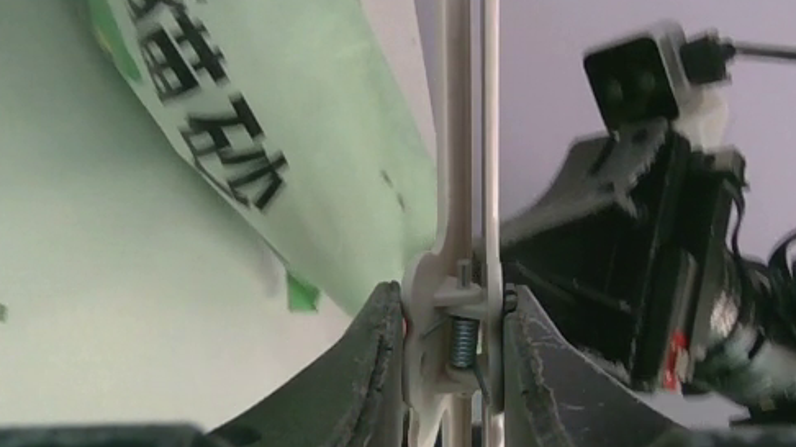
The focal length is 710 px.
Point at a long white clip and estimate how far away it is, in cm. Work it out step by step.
Pixel: (452, 297)
Endpoints: (411, 269), (500, 269)
Size in the image = 500 - 411 = 89 px
Physical size: about 1.8 cm
Distance = focal length * physical size / size in the image = 710 * 1.8 / 89 = 14.4 cm
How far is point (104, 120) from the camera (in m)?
0.269
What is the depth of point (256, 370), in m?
0.355
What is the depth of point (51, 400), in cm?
23.1
